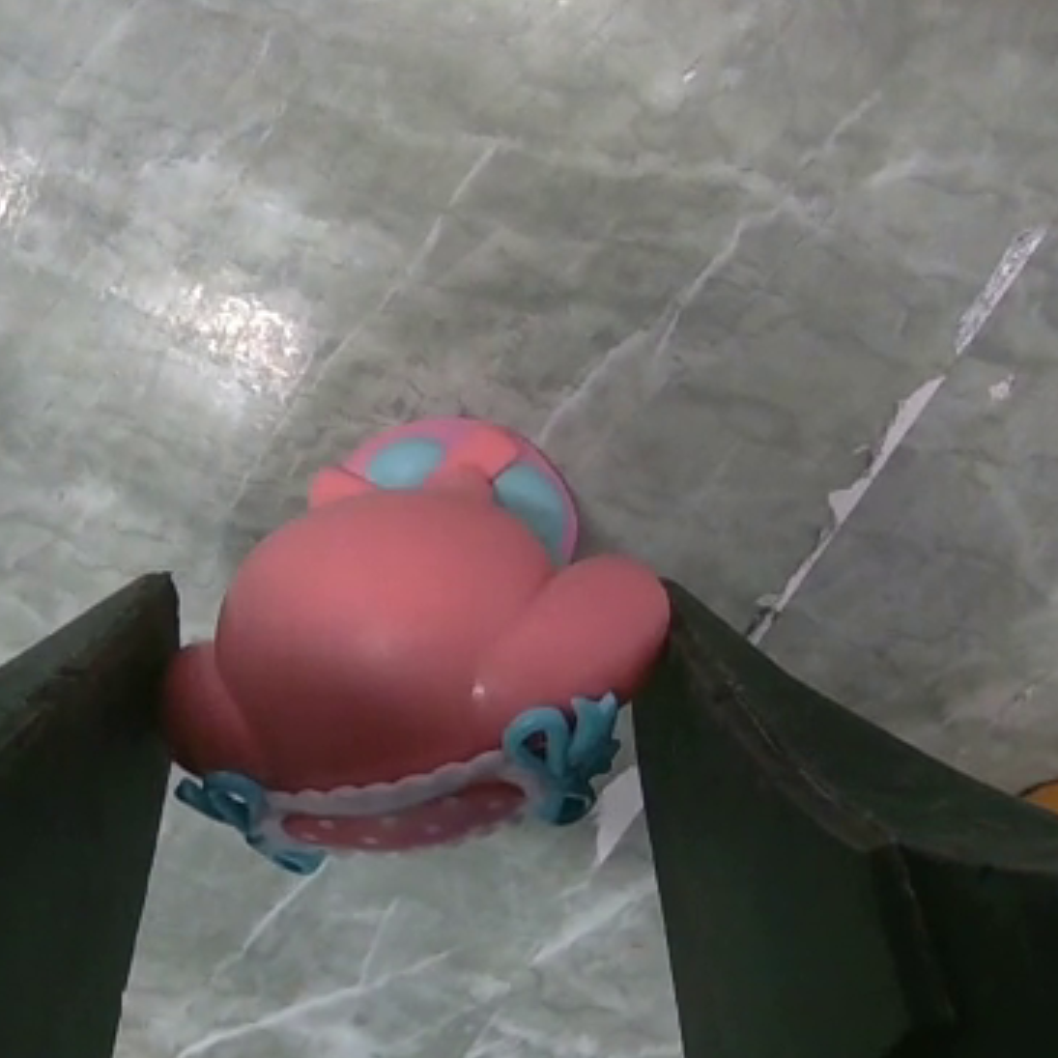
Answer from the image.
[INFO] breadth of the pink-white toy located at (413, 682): 4.3 centimeters
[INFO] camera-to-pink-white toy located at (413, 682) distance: 11.0 centimeters
